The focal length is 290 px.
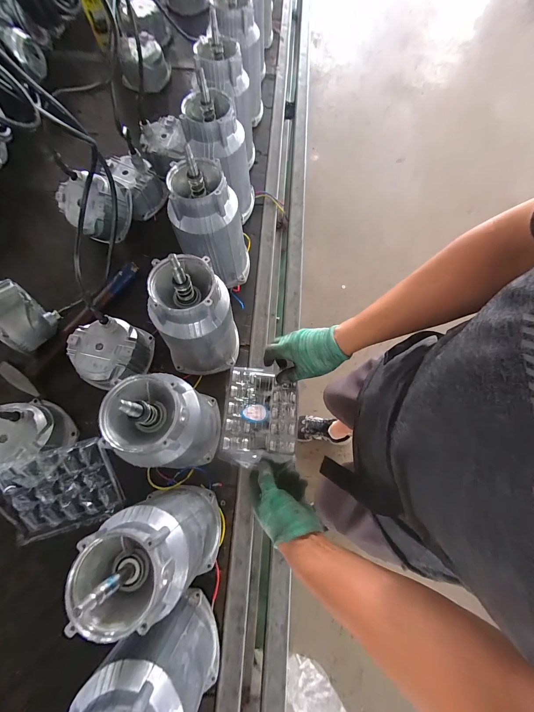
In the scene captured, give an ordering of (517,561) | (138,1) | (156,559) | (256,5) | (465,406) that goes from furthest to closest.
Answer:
1. (138,1)
2. (256,5)
3. (156,559)
4. (465,406)
5. (517,561)

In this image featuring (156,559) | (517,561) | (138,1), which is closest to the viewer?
(517,561)

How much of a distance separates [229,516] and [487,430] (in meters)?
0.417

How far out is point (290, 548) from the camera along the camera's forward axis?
15.21 inches

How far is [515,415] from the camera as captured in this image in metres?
0.203

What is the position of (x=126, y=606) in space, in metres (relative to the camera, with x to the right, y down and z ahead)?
(-0.144, 0.256, 0.296)

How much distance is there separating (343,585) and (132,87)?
128.3cm

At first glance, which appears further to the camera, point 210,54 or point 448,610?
point 210,54

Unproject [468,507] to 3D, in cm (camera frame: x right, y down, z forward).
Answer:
(16.2, 12.2, 23.3)

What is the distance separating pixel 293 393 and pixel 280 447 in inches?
3.95

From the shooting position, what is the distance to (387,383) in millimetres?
444

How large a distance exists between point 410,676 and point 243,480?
1.005 ft

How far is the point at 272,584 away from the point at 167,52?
137.7 centimetres

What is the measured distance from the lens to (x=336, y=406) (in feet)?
2.672

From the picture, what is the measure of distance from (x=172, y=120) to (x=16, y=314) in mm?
574

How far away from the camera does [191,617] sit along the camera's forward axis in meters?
0.406

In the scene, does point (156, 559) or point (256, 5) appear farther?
point (256, 5)

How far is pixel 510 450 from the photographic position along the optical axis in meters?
0.205

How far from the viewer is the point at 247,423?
505 mm

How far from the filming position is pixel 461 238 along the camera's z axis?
348 mm

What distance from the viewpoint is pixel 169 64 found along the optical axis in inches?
34.58

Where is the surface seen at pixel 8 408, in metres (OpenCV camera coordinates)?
(-0.428, 0.087, 0.479)

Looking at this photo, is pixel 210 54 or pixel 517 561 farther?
pixel 210 54
